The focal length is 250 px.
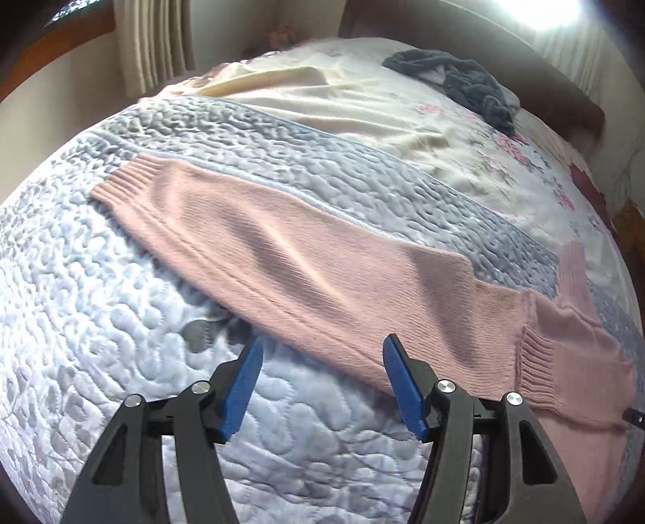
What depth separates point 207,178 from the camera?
234mm

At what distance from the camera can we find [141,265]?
0.169 metres

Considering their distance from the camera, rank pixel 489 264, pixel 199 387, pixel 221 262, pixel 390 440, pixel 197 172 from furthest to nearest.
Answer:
1. pixel 489 264
2. pixel 197 172
3. pixel 221 262
4. pixel 390 440
5. pixel 199 387

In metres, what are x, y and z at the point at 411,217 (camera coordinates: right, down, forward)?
(0.105, -0.067, 0.273)

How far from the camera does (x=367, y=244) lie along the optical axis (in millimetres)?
223

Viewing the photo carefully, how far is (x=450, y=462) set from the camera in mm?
42

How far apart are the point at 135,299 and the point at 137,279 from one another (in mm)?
18

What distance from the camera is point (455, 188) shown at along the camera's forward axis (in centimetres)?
32.6

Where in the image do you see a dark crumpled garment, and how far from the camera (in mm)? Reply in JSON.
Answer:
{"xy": [455, 80], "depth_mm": 611}

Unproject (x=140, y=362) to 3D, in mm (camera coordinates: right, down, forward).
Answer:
(-127, 61, 130)

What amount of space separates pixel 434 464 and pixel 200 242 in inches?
8.36

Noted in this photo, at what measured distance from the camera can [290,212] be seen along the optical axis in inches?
8.85

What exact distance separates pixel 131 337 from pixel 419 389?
7.22 inches

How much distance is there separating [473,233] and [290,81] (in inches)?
19.22

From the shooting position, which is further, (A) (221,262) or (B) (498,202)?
(B) (498,202)

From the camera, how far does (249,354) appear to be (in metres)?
0.099

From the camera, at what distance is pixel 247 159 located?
27.0cm

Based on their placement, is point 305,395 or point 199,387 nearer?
point 199,387
